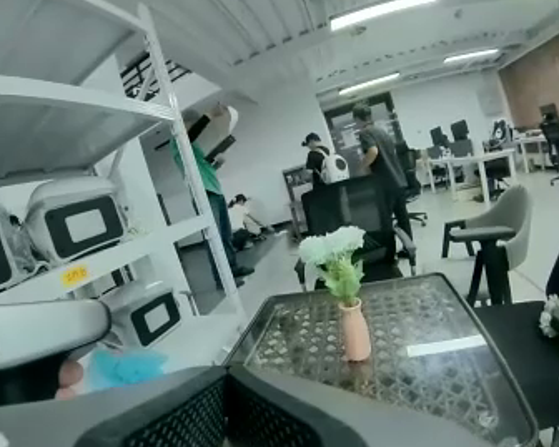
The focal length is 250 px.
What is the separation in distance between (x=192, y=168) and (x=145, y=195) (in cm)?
47.0

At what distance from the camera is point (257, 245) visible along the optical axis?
3.826 meters

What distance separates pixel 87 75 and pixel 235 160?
3969 millimetres

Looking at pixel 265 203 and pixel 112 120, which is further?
pixel 265 203

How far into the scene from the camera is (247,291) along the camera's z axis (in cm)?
231.5

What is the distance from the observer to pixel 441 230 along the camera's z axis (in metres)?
3.001

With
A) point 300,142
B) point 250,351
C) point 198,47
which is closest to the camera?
point 250,351

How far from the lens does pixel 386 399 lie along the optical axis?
387 mm

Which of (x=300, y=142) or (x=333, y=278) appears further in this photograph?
(x=300, y=142)

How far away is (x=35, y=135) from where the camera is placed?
524mm

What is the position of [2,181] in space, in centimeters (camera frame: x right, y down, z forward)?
(-103.6, -19.1, 60.4)

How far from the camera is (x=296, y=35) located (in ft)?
10.028

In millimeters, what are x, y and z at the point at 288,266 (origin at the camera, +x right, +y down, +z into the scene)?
(142, 628, 3644)

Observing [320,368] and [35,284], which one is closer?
[35,284]

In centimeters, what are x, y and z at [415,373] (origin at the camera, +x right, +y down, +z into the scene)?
(27.9, 28.5, 43.0)

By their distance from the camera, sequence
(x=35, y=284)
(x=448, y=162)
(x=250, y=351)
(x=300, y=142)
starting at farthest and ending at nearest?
(x=300, y=142) > (x=448, y=162) > (x=250, y=351) > (x=35, y=284)

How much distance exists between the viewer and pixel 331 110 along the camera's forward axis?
226.03 inches

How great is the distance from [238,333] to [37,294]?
0.758 metres

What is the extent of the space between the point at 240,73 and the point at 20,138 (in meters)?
3.475

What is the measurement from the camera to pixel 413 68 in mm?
4540

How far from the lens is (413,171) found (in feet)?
11.614

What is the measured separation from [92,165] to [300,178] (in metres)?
3.921

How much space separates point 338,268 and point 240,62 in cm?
377.8
